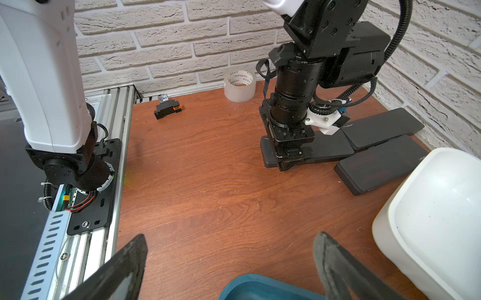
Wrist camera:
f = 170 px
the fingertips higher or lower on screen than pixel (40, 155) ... lower
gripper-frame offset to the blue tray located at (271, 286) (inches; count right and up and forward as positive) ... +1.9, -6.0, +2.1
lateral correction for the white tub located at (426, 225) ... right
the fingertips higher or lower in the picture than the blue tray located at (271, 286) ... higher
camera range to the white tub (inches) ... 11.9
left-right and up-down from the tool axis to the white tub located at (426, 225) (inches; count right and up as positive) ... +13.7, -6.5
